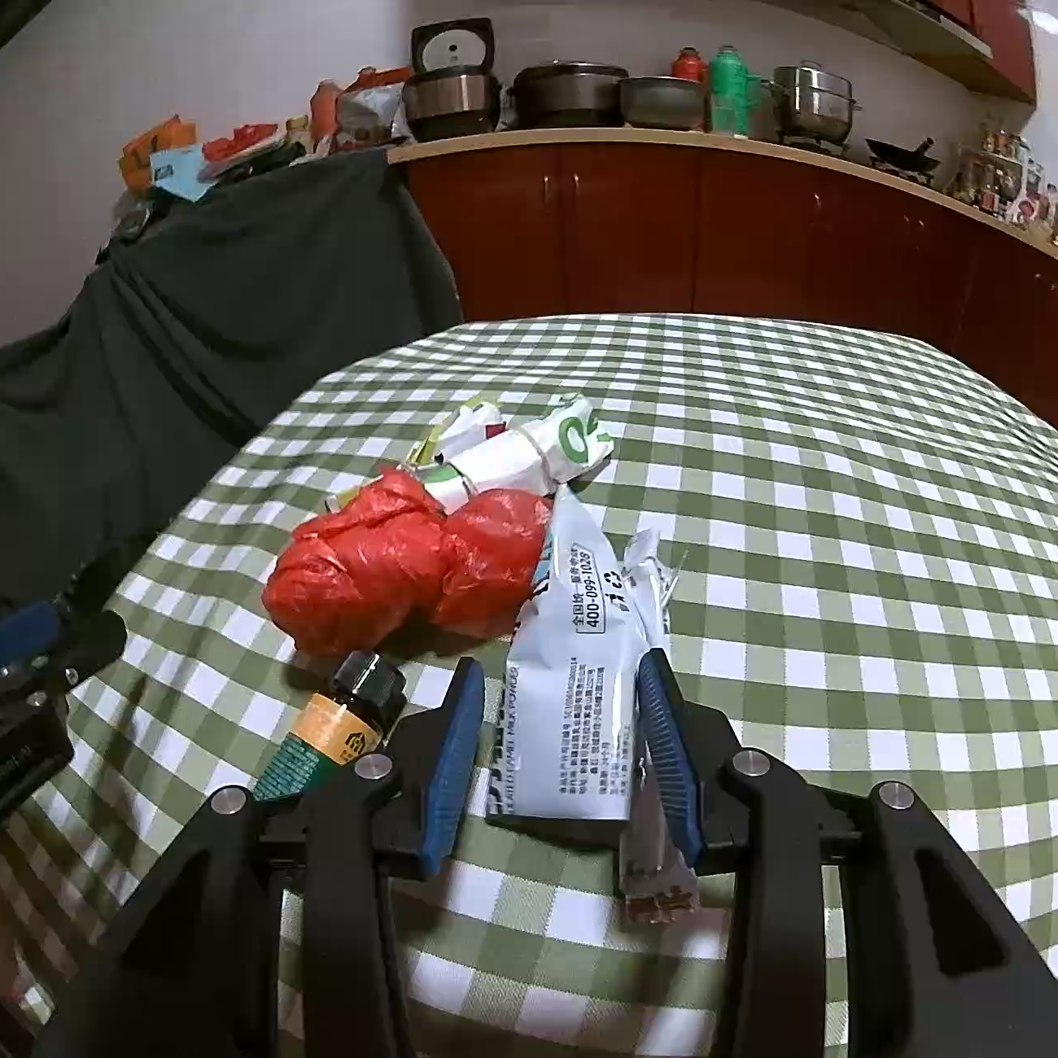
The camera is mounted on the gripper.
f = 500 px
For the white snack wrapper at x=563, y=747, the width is 32 millimetres.
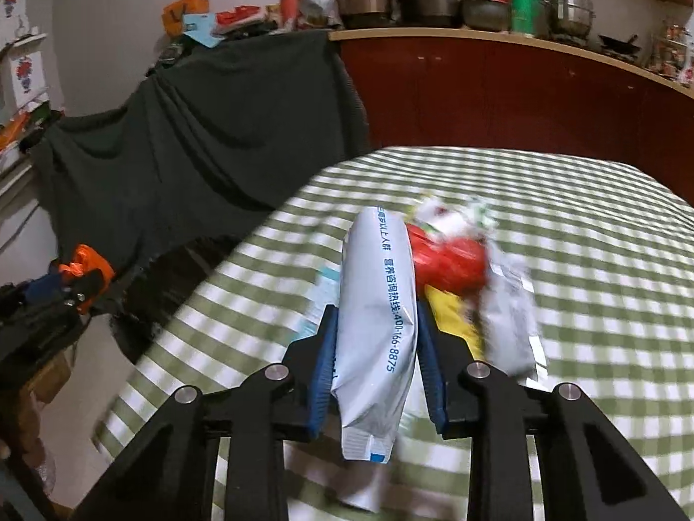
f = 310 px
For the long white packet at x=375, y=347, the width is 27 millimetres.
